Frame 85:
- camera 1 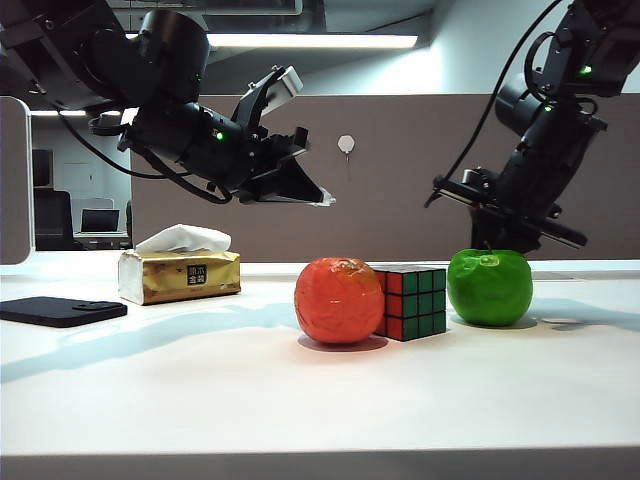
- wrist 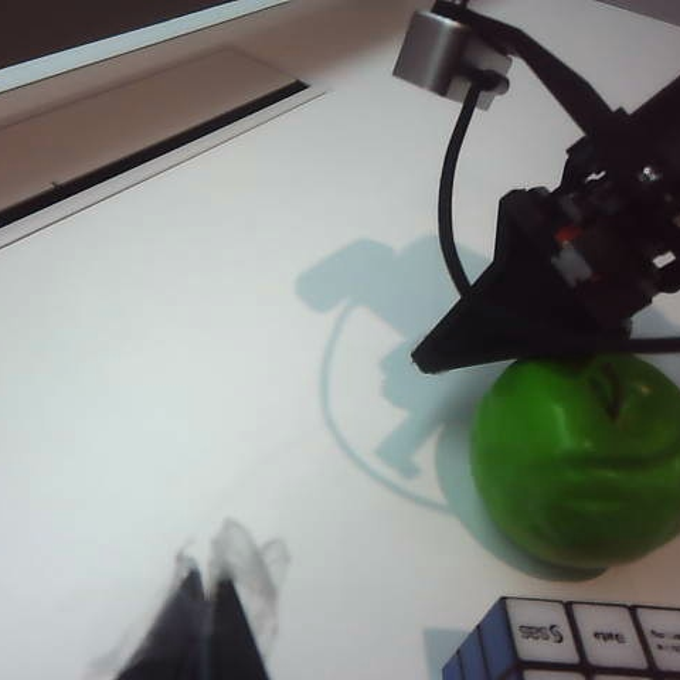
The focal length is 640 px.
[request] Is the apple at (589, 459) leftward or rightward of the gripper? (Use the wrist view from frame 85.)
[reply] right
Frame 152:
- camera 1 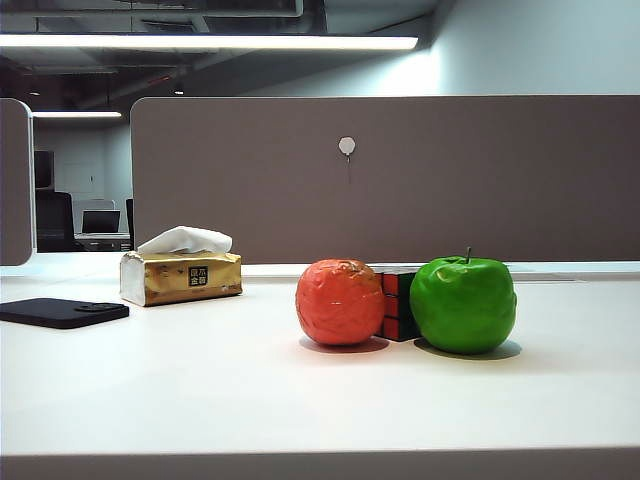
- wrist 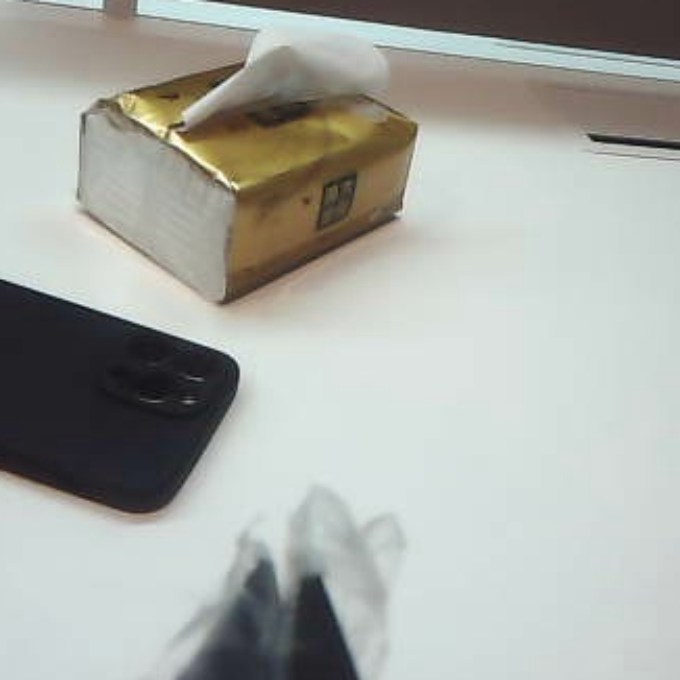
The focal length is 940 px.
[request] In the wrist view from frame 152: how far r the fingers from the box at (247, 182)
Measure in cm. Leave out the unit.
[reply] 30.2
